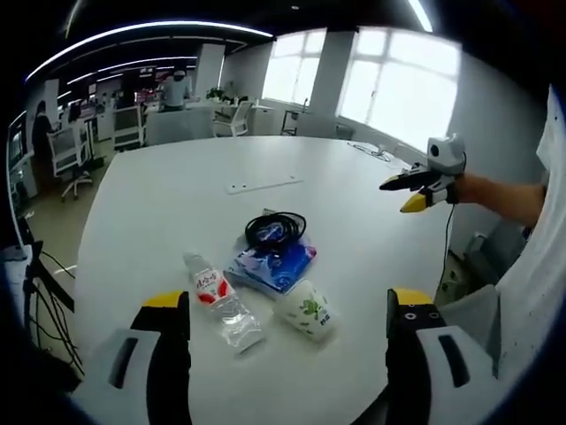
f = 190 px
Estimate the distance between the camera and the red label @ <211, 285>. 0.223 metres from the camera.
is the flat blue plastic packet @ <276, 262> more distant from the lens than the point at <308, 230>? No.
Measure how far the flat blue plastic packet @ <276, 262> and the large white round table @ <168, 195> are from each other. Roughly 0.370 metres in a straight line.
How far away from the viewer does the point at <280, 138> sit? Its depth is about 1.175 metres.
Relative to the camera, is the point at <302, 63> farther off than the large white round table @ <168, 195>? Yes.
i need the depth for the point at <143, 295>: Roughly 0.216 metres from the viewpoint.
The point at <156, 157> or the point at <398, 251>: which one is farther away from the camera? The point at <156, 157> is deeper.
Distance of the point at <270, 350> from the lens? It's roughly 0.209 metres from the lens.
